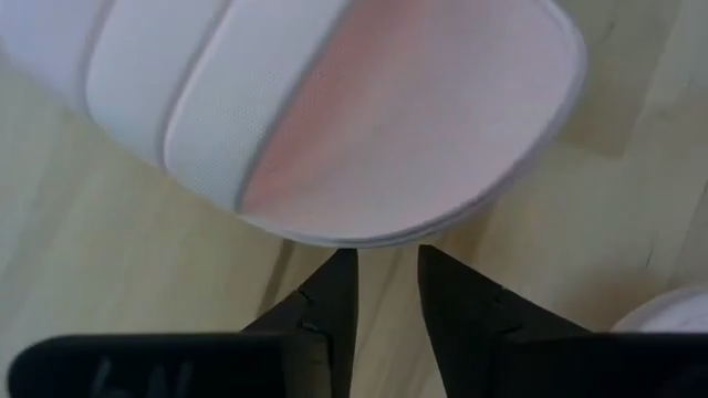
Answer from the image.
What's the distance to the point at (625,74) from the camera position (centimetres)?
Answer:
approximately 24.2 cm
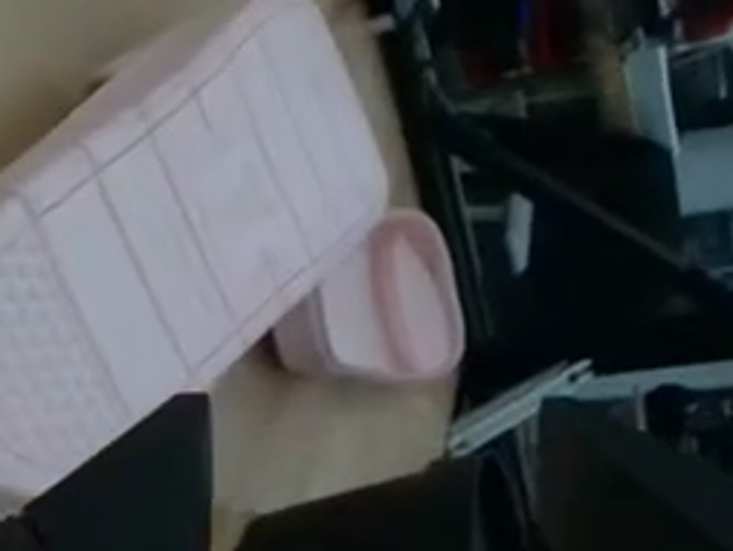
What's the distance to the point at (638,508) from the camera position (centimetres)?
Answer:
approximately 8.2 cm
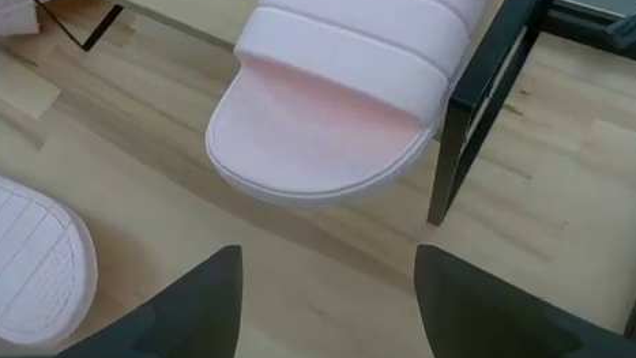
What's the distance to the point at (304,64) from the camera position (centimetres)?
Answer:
approximately 18.4 cm
